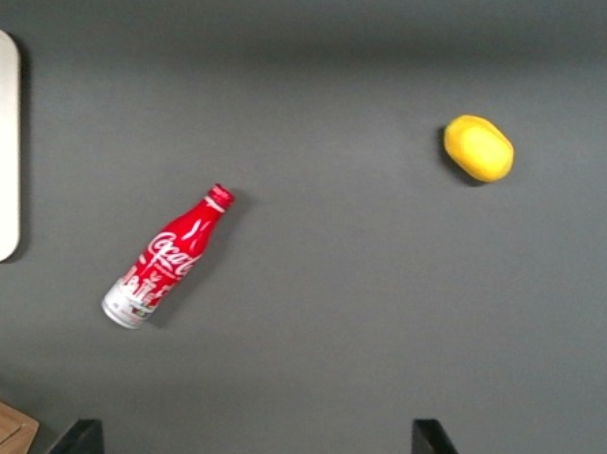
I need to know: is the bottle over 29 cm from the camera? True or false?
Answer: true
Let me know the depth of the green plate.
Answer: not in the image
